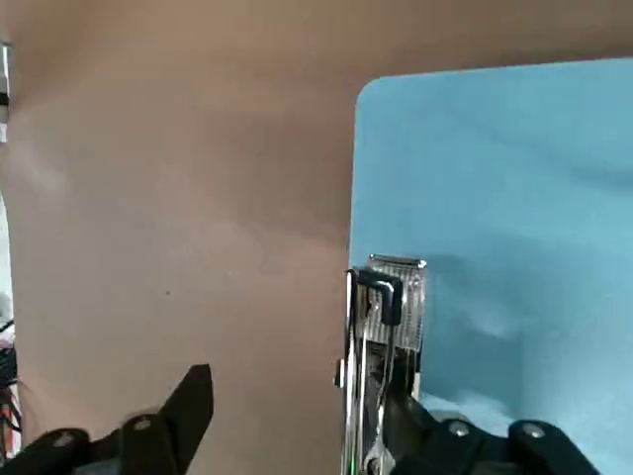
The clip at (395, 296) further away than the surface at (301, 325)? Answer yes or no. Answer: No
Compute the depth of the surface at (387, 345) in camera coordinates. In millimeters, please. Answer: 139 millimeters
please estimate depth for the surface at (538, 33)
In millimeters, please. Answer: 132 millimeters
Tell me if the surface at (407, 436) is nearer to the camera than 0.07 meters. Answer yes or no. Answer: No
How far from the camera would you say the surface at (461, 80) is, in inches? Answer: 5.5 inches
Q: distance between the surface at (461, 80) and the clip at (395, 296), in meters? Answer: 0.082 meters
